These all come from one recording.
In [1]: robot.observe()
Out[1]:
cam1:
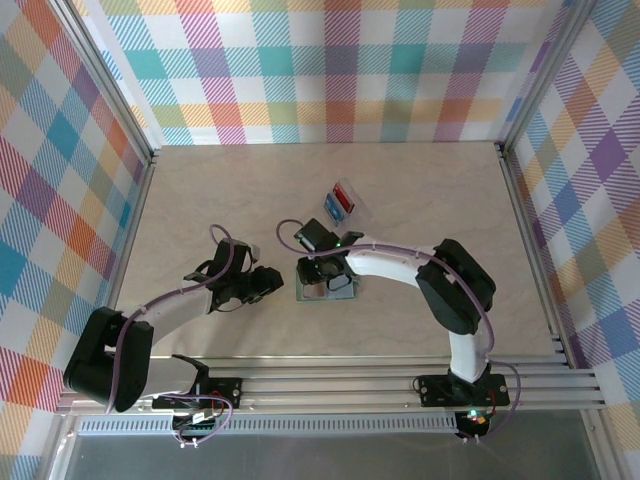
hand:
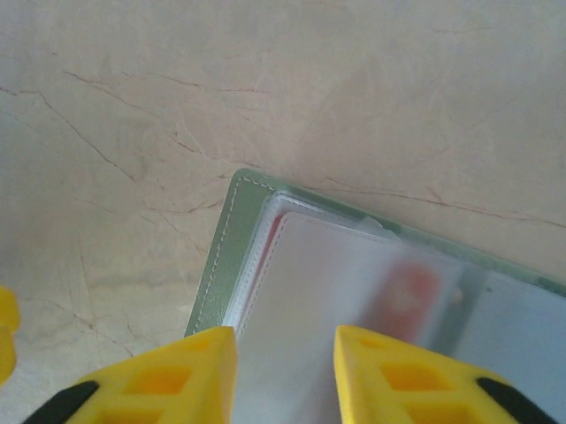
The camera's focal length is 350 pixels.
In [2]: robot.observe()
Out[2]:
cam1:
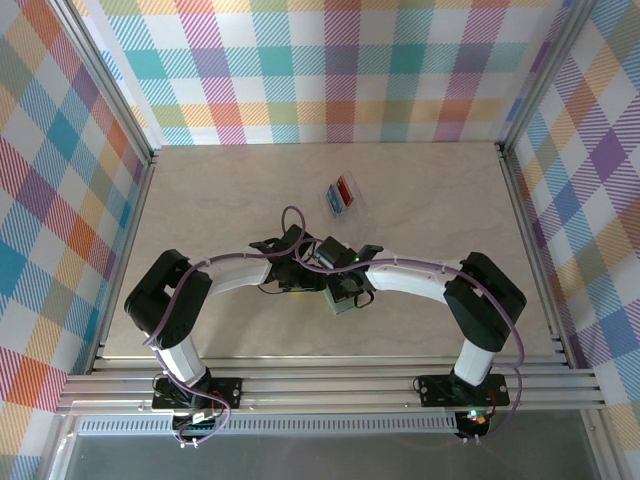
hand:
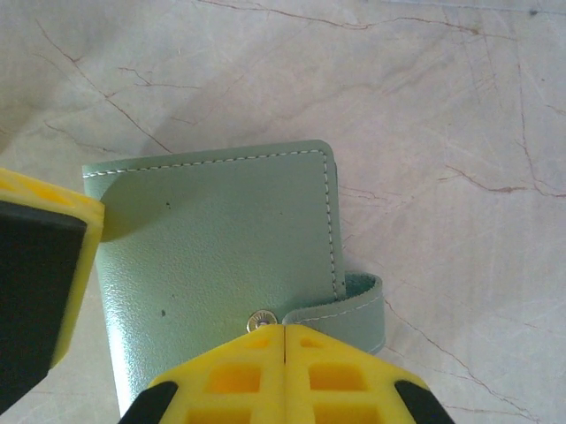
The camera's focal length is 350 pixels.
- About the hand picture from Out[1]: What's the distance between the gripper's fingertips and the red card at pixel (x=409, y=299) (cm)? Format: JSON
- {"value_cm": 4.8}
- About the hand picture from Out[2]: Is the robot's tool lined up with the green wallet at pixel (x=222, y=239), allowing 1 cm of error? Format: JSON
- {"value": false}
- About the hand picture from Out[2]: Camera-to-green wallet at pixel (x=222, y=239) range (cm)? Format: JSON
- {"value_cm": 9.9}
